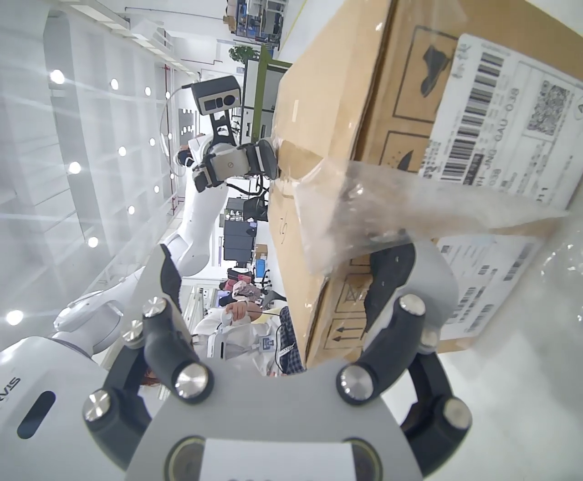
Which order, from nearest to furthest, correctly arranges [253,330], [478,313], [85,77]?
[478,313]
[253,330]
[85,77]

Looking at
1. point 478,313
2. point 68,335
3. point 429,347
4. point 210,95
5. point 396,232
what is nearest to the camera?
point 429,347

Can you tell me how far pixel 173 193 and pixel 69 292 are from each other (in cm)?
385.0

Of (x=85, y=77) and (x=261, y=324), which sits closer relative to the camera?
(x=261, y=324)

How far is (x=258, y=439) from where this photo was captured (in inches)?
1.86

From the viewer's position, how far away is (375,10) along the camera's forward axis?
0.076 metres

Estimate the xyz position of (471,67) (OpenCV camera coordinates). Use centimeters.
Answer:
(7.6, -6.5, 7.7)

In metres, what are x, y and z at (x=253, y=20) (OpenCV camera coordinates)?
(-0.599, -4.542, 4.417)

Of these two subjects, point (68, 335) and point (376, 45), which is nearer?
point (376, 45)

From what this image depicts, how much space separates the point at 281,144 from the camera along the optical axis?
0.277m

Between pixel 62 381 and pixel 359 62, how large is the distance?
0.559m

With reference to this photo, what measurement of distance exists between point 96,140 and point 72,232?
1.906m

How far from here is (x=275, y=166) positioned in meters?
0.307

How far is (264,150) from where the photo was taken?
313 millimetres

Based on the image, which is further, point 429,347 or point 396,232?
point 396,232

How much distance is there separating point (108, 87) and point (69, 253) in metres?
3.485

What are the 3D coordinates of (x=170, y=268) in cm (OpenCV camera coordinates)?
(-5.2, 1.8, 10.1)

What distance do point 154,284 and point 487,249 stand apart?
0.186 meters

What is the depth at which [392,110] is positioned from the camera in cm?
8.3

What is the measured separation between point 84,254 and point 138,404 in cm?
589.4

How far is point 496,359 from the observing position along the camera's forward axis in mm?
159

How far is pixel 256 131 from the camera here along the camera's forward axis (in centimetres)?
169.9

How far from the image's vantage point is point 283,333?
96.6 centimetres
